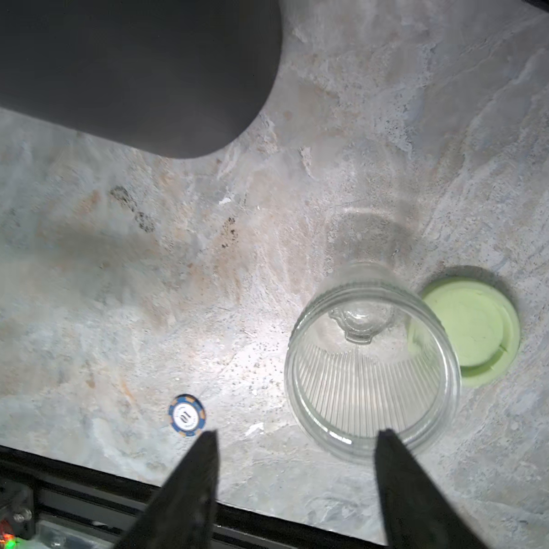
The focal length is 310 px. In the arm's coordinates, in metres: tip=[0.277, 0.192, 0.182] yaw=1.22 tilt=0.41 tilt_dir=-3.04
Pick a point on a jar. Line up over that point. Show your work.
Jar: at (372, 371)
Where the gripper would land: (331, 311)
Offset right in the picture ~ 0.036 m
Offset up in the picture ~ -0.045 m
Picture right, in the arm's axes = (cos(yaw), sin(yaw)) = (cos(1.22), sin(1.22)) = (0.344, 0.939)
Picture up, in the arm's axes = (-sin(yaw), cos(yaw)) = (-0.939, 0.344)
Move = offset right * picture right + offset up * picture up = 0.036 * (0.344, 0.939) + (-0.045) * (-0.939, 0.344) = (0.055, 0.018) m
Target = tip + move = (0.277, 0.192) + (0.055, 0.018) = (0.332, 0.210) m
Length of the move = sqrt(0.055**2 + 0.018**2) = 0.058 m
Lined up before the move (within 0.02 m)? 0.058 >= 0.02, so no
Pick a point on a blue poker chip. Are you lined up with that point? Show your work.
Blue poker chip: at (188, 414)
Where the gripper would land: (331, 311)
Offset right in the picture ~ -0.140 m
Offset up in the picture ~ -0.103 m
Picture right, in the arm's axes = (cos(yaw), sin(yaw)) = (cos(1.22), sin(1.22)) = (0.344, 0.939)
Picture up, in the arm's axes = (-sin(yaw), cos(yaw)) = (-0.939, 0.344)
Move = offset right * picture right + offset up * picture up = -0.140 * (0.344, 0.939) + (-0.103) * (-0.939, 0.344) = (0.049, -0.167) m
Target = tip + move = (0.277, 0.192) + (0.049, -0.167) = (0.326, 0.025) m
Length of the move = sqrt(0.049**2 + (-0.167)**2) = 0.174 m
Lined up (within 0.02 m)? 0.174 >= 0.02, so no
